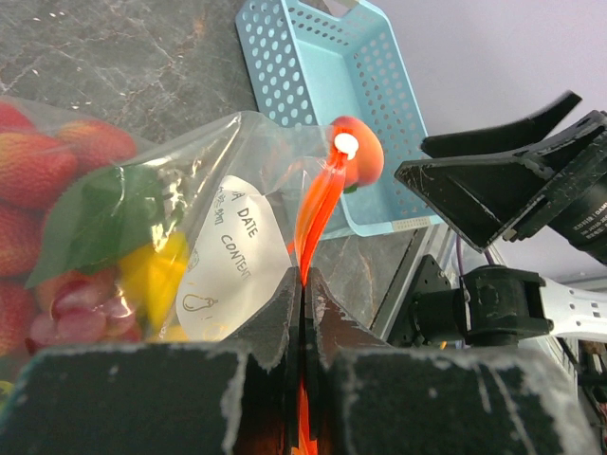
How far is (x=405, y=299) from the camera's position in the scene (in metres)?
0.48

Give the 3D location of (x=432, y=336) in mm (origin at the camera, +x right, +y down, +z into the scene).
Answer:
(152, 136, 458)

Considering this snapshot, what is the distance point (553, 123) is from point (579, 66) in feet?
0.99

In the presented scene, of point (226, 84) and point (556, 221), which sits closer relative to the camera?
point (556, 221)

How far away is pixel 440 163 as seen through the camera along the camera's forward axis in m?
0.25

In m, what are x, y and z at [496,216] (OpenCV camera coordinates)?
(0.120, -0.007, 0.237)

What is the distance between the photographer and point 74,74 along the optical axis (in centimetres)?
28.1

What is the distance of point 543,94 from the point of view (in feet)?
1.75

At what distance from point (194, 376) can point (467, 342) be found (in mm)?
443

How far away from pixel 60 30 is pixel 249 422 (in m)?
0.35

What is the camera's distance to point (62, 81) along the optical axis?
0.27 metres

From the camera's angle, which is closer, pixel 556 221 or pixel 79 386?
pixel 79 386

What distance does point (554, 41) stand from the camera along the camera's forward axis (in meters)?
0.49

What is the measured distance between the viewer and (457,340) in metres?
0.45

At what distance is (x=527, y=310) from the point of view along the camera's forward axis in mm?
381

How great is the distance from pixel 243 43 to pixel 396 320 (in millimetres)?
370

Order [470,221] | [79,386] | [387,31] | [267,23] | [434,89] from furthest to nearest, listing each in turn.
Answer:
[434,89] > [387,31] > [267,23] > [470,221] > [79,386]

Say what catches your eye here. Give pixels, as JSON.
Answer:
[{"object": "white slider", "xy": [343, 144]}]
